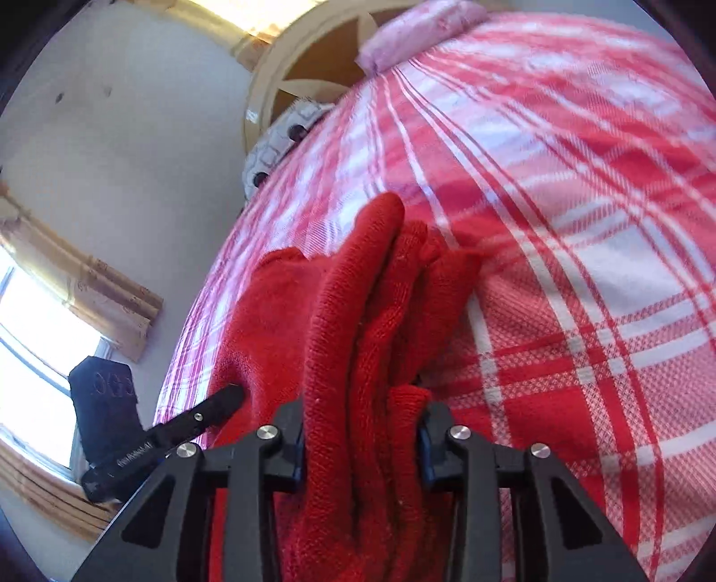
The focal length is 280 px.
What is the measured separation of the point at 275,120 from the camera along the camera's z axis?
4.291ft

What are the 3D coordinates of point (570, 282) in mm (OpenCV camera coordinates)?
(94, -12, 97)

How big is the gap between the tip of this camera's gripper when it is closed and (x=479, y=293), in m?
0.074

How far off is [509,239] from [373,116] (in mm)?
488

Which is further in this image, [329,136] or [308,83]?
[308,83]

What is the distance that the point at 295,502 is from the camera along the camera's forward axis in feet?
0.238

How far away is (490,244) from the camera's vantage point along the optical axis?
0.454 feet

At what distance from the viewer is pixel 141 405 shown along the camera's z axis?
112.4 centimetres

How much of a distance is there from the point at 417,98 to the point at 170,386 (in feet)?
2.783

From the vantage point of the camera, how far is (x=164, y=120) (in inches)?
49.17

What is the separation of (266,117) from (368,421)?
1.779 meters

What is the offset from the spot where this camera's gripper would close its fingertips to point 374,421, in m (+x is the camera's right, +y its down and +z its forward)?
(0.004, 0.001, -0.043)

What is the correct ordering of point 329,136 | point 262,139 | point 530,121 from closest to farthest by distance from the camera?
point 530,121
point 329,136
point 262,139

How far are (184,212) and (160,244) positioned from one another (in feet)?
1.152

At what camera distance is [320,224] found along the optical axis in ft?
1.078

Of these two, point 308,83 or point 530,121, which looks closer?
point 530,121

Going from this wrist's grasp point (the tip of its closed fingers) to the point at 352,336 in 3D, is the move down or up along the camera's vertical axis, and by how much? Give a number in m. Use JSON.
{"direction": "up", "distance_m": 0.027}

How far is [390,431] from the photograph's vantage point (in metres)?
0.086

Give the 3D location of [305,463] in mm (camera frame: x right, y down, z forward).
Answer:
(-17, 47, 74)

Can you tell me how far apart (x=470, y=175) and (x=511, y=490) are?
19.8 cm

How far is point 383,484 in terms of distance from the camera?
0.078 meters

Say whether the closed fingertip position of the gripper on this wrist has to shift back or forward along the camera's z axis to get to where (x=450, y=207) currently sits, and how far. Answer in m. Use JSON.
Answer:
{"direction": "forward", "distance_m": 0.048}

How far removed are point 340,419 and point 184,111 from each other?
2.155 metres

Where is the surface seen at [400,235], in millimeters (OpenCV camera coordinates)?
(18, -32, 118)

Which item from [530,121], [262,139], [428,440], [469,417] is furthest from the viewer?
[262,139]

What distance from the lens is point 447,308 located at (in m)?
0.118

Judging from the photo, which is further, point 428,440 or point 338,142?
point 338,142
